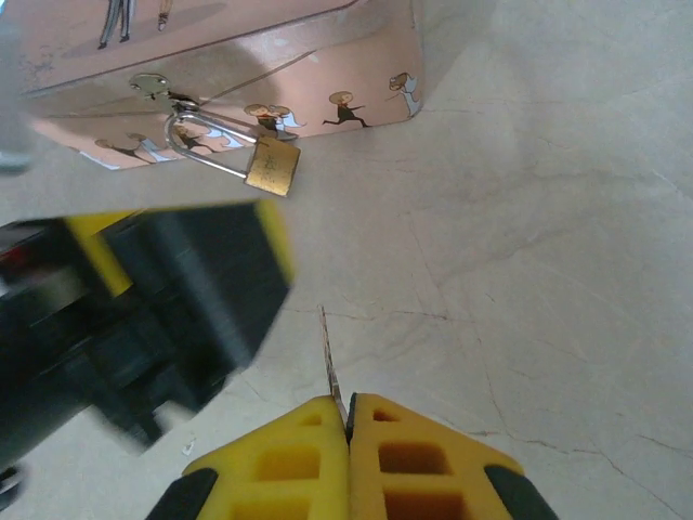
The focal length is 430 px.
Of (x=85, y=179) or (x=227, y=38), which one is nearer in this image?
(x=227, y=38)

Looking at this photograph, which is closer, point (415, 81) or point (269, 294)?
point (269, 294)

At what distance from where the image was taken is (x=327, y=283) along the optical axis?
0.232 meters

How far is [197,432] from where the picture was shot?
23.8cm

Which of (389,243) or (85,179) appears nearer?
(389,243)

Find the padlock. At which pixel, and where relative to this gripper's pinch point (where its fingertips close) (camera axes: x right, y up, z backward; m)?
[273,165], offset (-0.040, 0.090, -0.148)

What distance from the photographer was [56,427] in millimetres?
131

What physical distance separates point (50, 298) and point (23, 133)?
34.9 cm

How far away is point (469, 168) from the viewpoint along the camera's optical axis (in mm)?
219

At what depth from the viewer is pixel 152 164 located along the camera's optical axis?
0.302m

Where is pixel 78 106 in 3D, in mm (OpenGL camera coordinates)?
(-143, 84, -229)

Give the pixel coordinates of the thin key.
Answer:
(329, 365)

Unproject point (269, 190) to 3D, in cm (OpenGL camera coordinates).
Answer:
(-4.1, 4.1, -24.4)

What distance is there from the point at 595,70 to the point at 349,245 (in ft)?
0.492

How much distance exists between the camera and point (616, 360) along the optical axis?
0.581 ft

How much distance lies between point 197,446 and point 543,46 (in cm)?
28.6

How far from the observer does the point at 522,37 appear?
8.89 inches

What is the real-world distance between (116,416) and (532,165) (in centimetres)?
20.3

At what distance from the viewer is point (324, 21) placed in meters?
0.167

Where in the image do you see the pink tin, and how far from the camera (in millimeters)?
(326,44), 180 millimeters
